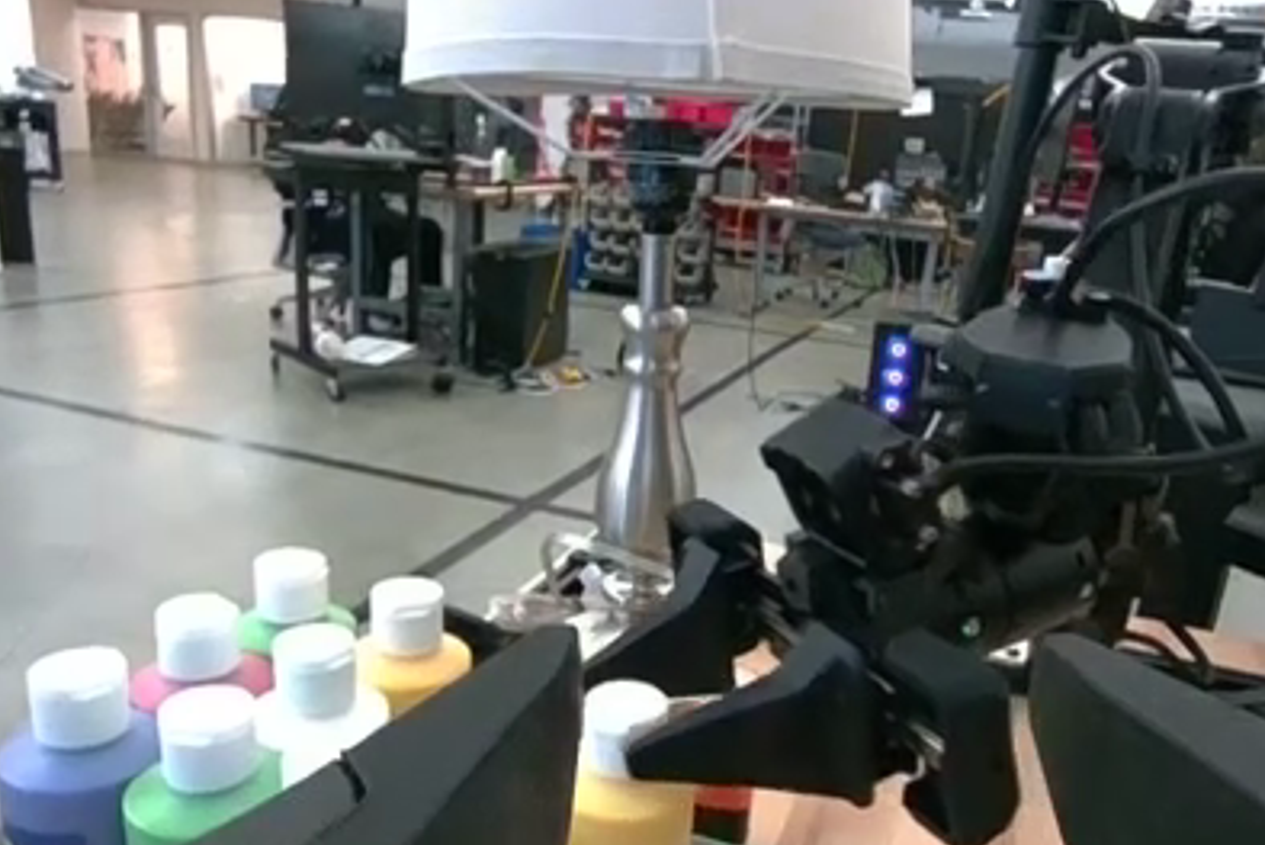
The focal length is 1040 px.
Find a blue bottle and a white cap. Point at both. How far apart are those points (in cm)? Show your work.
Blue bottle: pixel (69, 766), depth ≈ 31.7 cm
White cap: pixel (75, 676), depth ≈ 32.1 cm
Difference across the image ≈ 2.7 cm
Depth difference = 32.1 - 31.7 = 0.4 cm
Distance = √(difference across the image² + depth difference²) = √(2.7² + 0.4²) = 2.7 cm
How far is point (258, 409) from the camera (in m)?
3.93
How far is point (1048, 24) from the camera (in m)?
1.09
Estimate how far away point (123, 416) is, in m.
3.71
